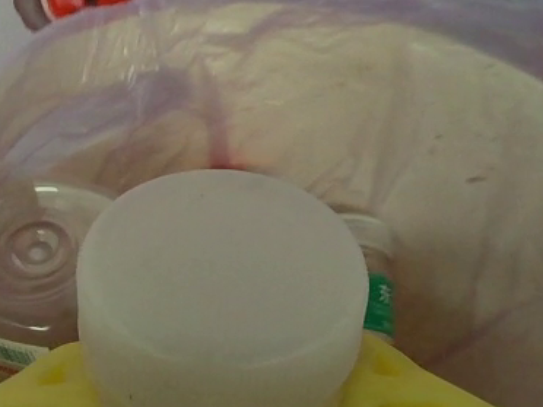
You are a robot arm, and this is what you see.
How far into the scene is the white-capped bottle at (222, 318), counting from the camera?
Approximately 6.6 centimetres.
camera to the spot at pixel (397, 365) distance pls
Approximately 8.3 centimetres.
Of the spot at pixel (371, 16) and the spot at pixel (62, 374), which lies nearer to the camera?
The spot at pixel (62, 374).
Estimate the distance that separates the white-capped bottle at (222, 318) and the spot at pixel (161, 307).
Approximately 0.7 centimetres.
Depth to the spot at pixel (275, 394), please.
Approximately 6.4 centimetres.
